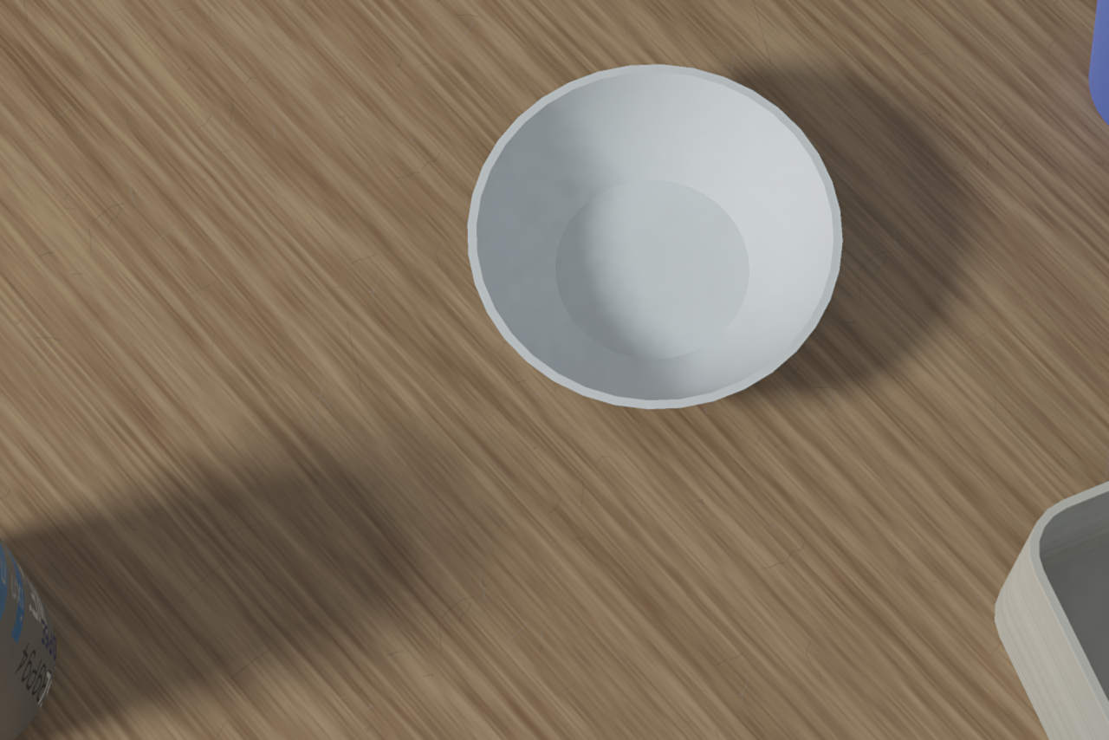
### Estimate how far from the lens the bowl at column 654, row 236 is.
approximately 95.3 centimetres

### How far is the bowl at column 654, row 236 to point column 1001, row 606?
approximately 17.7 centimetres

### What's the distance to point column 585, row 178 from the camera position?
approximately 95.6 centimetres

